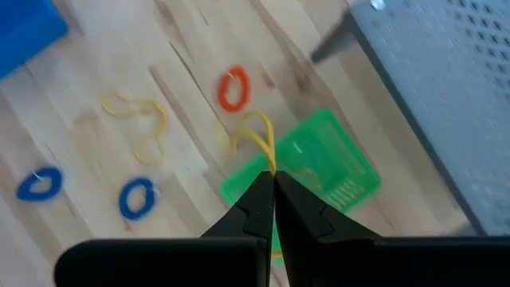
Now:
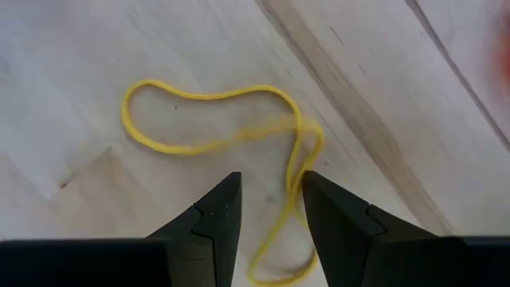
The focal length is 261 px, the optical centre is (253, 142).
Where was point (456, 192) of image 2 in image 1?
[210, 138]
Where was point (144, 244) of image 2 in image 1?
on the gripper
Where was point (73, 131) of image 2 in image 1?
[83, 104]
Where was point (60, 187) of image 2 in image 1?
[73, 124]
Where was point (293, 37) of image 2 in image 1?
[160, 83]
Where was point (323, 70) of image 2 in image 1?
[169, 94]
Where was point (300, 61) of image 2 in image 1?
[162, 91]
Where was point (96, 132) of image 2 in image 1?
[92, 105]
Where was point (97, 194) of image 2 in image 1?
[87, 127]
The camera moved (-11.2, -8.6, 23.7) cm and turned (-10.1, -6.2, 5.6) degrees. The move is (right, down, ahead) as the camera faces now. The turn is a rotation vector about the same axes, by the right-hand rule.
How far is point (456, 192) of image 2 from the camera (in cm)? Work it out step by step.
Same point in image 1: (210, 138)
Lens distortion: small
Corrected for the turn = (210, 138) rotated by (10.1, 6.2, -5.6) degrees = (236, 95)
Disparity in x = 236 - 456 = -220 px
Pixels from centre = 236 - 253 = -17 px
Depth = (focal length * move right - pixels from centre * move ahead) / disparity = (261 * (-11.2) - (-17) * 23.7) / (-220) = (-2923.2 - (-402.9)) / (-220) = -2520.3 / (-220) = 11.5 cm
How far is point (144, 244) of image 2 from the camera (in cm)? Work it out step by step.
Same point in image 1: it moves with the camera, so can't triangulate
Estimated depth ~ 3.5 cm
